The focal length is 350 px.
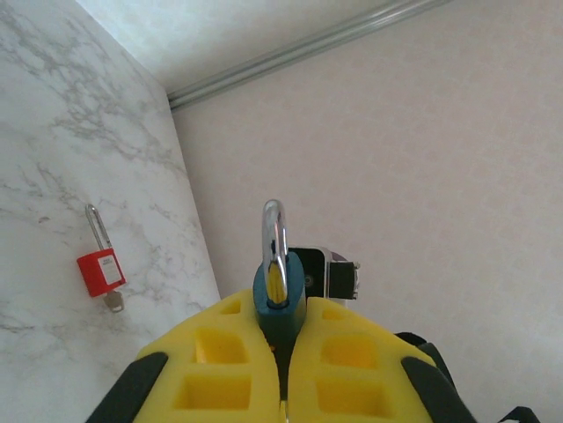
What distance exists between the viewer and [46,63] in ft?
1.39

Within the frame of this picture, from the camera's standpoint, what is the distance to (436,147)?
748mm

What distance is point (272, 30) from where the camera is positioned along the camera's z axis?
29.80 inches

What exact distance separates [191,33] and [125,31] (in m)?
0.12

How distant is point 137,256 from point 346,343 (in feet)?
1.51

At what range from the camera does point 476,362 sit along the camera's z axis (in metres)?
0.68

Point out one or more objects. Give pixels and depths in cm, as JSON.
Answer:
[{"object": "red padlock", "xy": [99, 270], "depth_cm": 36.6}, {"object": "teal padlock", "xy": [280, 295], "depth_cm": 7.1}]

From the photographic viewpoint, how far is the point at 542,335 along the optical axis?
665mm

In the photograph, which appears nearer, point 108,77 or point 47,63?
point 47,63

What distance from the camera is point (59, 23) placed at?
0.48m

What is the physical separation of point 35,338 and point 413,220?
669 millimetres

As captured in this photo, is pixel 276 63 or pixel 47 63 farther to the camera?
pixel 276 63

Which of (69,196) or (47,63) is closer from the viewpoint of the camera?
(69,196)

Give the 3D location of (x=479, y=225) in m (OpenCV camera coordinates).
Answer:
(0.415, 0.031, 0.710)

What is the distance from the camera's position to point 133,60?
2.284 feet

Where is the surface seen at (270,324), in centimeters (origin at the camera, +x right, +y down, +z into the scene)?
(-0.2, 2.4, 7.1)

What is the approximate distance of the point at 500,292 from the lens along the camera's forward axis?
2.253ft

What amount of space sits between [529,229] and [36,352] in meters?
0.82
